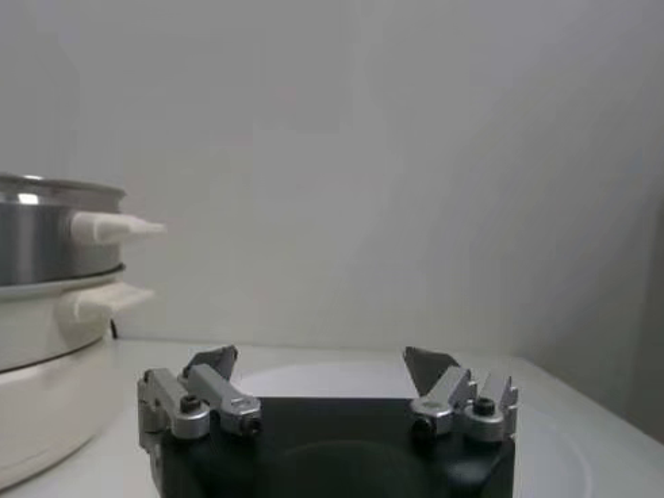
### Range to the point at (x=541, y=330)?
68.4 cm.

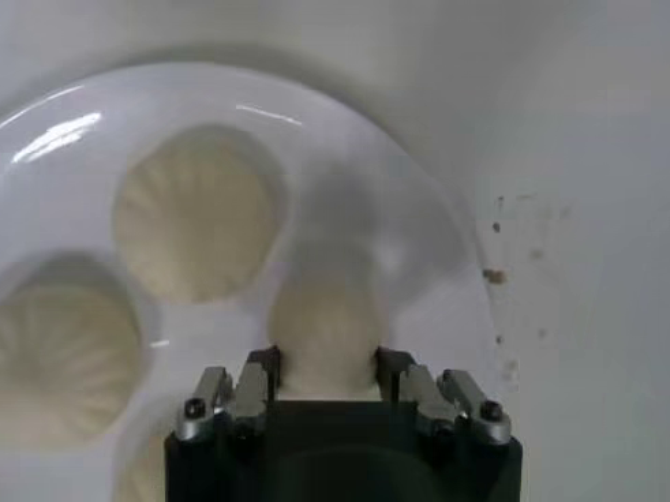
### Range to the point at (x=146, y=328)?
25.3 cm.

